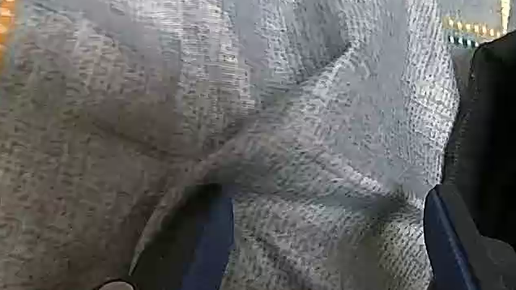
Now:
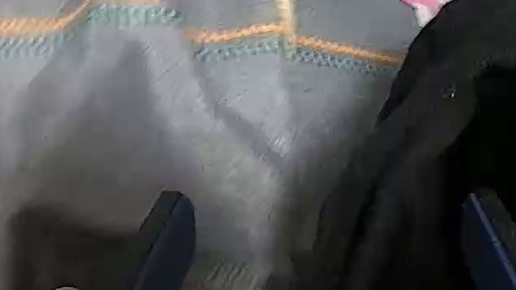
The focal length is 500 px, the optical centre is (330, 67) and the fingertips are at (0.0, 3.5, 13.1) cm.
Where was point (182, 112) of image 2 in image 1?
[431, 80]
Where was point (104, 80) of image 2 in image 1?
[378, 25]
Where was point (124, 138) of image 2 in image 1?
[384, 84]
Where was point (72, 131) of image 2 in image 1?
[341, 60]
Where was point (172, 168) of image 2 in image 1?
[420, 128]
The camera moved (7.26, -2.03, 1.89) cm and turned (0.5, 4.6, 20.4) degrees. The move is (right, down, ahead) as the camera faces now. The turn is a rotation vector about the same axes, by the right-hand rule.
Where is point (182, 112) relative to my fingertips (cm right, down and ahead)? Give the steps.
In image 1: (431, 80)
Lens distortion: small
With the camera's turn undone = (431, 80) rotated by (-0.5, -4.6, -20.4) degrees = (390, 56)
Disparity in x = 390 - 182 = 208 px
Pixels from centre = 390 - 330 = 60 px
Depth = (focal length × move right - pixels from centre × move ahead) / disparity = (500 × 7.26 - 60 × 1.89) / 208 = (3630 - 113.4) / 208 = 3516.6 / 208 = 16.9 cm
Right of the camera ≈ -5.2 cm
Down from the camera ≈ 1.6 cm
Offset = (right, down, depth) - fingertips = (-5.2, 1.6, 16.9) - (0.0, 3.5, 13.1) = (-5.2, -1.9, 3.8) cm
Would closing now pinch that exact spot? no
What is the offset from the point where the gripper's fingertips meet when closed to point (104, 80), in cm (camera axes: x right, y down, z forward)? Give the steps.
In image 1: (378, 25)
Lens distortion: too large to triangulate
Depth ≈ 15.4 cm
Right of the camera ≈ -7.5 cm
Down from the camera ≈ 0.4 cm
Offset = (right, down, depth) - fingertips = (-7.5, 0.4, 15.4) - (0.0, 3.5, 13.1) = (-7.5, -3.1, 2.3) cm
Would closing now pinch that exact spot? no
